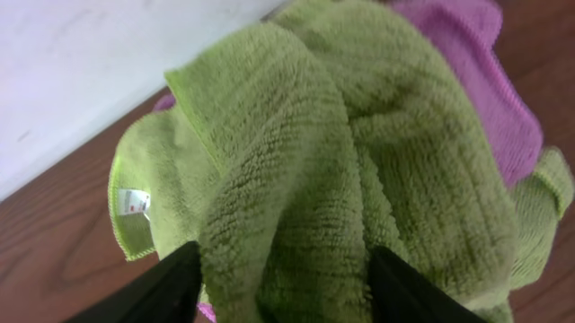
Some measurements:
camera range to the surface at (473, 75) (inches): 5.6
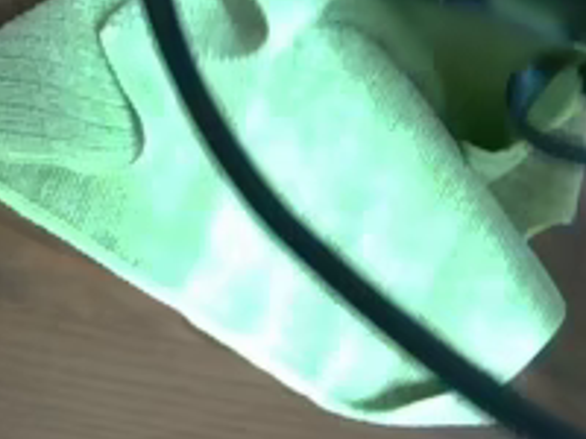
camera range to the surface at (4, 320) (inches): 10.9
